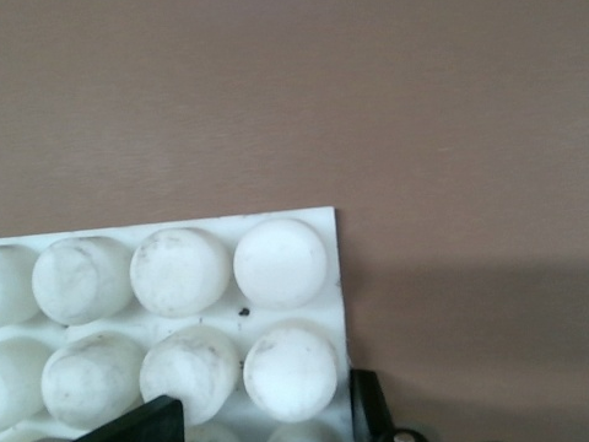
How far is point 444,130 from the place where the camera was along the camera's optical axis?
154mm

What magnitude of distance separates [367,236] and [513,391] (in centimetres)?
6.8

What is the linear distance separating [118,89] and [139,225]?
1.94 inches

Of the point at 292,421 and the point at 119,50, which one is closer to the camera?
the point at 292,421

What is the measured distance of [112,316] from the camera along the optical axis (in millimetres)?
156

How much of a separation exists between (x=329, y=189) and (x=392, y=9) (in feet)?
0.208

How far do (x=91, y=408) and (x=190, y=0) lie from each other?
137 millimetres

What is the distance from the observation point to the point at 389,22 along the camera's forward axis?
0.514 feet

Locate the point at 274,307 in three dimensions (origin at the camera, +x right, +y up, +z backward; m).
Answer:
(-0.006, -0.025, -0.137)

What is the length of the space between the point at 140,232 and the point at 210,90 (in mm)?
55

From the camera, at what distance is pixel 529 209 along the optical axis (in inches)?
5.91

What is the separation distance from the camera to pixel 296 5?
0.528ft

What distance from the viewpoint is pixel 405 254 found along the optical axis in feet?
0.508

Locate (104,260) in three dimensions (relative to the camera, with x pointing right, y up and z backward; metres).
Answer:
(-0.058, -0.012, -0.146)

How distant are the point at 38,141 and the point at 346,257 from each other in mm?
119

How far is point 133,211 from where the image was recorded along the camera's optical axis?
168 millimetres

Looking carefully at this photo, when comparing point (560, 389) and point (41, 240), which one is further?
point (41, 240)

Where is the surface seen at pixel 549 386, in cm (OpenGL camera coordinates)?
(8.1, -5.2, -14.9)

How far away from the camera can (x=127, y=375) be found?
0.474ft

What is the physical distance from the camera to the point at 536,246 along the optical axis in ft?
0.491
